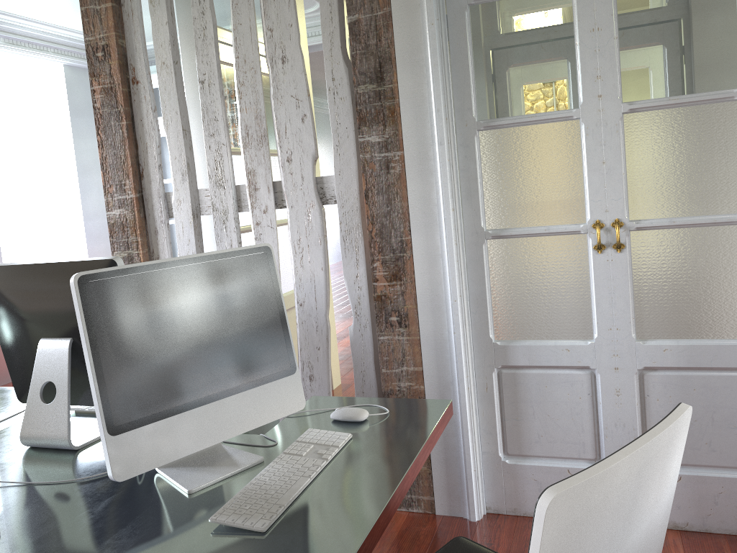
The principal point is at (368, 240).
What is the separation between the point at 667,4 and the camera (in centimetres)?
214

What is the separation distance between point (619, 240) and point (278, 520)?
158 cm

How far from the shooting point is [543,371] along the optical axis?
242cm

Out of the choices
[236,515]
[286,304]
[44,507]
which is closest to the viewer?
[236,515]

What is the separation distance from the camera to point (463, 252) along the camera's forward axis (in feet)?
8.02

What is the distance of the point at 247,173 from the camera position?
8.98ft

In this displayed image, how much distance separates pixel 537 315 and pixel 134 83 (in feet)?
6.64

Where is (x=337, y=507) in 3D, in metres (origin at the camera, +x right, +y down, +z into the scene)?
(-0.06, 0.51, 1.21)

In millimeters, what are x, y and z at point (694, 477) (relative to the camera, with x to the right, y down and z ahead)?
(1159, 839, 2264)

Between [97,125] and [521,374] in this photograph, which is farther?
[97,125]

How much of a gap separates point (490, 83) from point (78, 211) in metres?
5.10

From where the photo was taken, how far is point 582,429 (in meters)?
2.39

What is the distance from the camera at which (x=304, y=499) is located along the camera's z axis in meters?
1.26

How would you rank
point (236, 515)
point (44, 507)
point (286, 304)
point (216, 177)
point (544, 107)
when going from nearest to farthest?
point (236, 515) → point (44, 507) → point (544, 107) → point (216, 177) → point (286, 304)

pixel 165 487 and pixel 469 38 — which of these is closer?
pixel 165 487

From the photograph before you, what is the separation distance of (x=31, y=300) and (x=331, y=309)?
2749 millimetres

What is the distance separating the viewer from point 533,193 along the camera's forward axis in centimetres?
236

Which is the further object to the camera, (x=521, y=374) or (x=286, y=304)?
(x=286, y=304)

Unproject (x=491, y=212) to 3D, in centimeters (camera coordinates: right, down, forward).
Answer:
(47, -11, 242)

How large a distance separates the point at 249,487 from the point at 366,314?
53.7 inches

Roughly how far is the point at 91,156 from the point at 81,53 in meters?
1.00

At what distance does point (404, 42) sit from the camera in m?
2.40

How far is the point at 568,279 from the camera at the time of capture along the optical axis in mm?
2350
